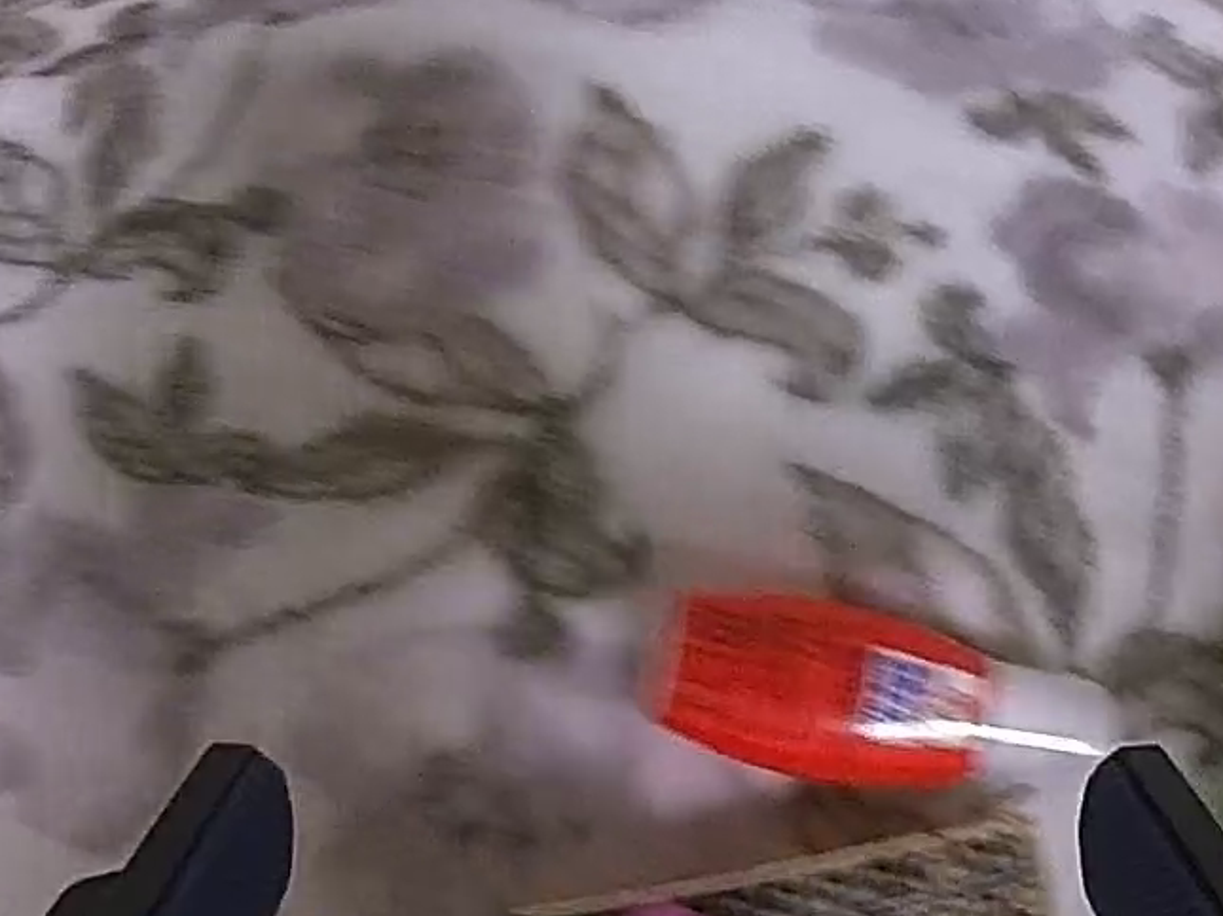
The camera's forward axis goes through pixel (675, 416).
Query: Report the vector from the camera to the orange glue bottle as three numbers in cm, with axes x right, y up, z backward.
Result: 1.7, -3.5, -17.1
